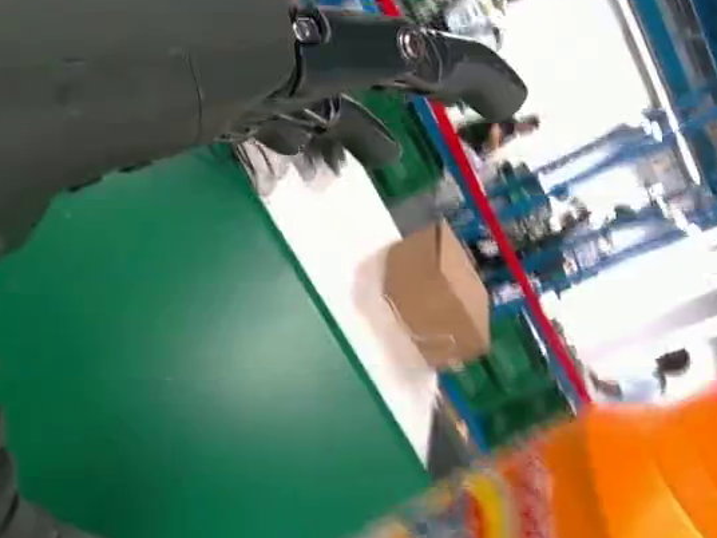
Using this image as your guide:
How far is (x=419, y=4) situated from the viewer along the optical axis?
4.41m

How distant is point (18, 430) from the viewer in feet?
1.24

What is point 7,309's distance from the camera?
1.350 ft

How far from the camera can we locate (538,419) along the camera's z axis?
2825 millimetres

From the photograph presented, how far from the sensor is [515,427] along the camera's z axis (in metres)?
2.86

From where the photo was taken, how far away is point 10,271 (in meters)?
0.43
